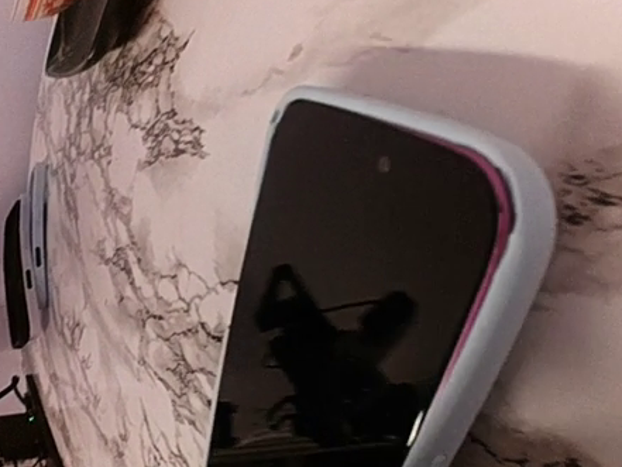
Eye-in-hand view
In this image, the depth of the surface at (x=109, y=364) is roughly 0.267 meters.
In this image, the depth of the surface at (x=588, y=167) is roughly 0.071 meters.
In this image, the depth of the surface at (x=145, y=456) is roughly 0.224 meters.
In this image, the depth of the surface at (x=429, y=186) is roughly 0.075 meters.
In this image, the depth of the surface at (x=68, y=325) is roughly 0.363 meters.
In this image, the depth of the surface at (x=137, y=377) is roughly 0.227 meters.
